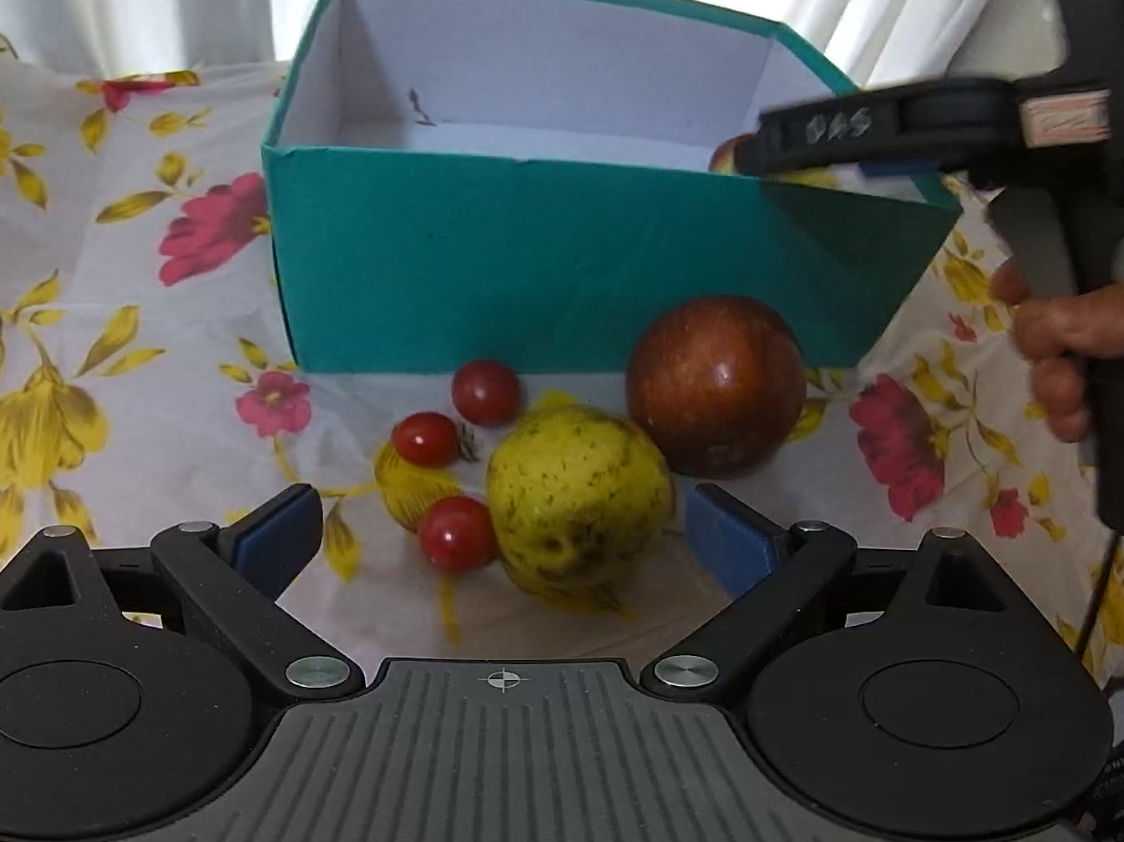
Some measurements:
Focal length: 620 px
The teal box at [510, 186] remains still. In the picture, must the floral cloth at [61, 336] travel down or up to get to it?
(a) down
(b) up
b

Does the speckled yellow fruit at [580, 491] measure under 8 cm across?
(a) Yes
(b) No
a

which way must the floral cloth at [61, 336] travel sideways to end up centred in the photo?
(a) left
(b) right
b

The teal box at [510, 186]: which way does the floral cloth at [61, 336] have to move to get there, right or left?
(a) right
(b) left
a

